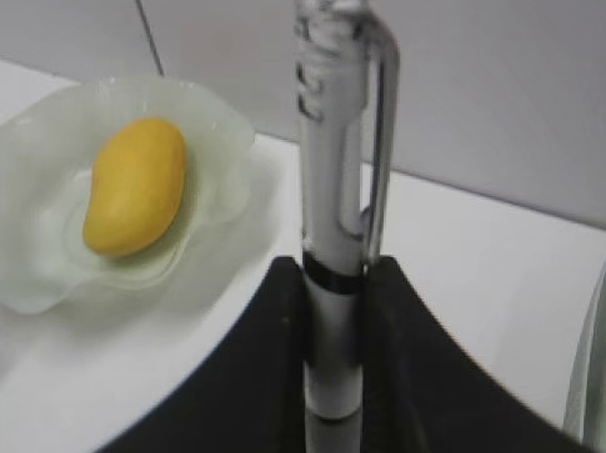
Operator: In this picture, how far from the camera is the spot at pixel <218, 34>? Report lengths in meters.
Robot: ~0.465 meters
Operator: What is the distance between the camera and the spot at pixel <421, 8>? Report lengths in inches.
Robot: ~14.5 inches
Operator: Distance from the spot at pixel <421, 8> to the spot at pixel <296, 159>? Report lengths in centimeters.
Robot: ~17.4 centimeters
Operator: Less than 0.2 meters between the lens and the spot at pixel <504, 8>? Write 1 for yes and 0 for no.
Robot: 0
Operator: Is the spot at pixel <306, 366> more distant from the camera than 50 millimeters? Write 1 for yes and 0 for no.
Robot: 1
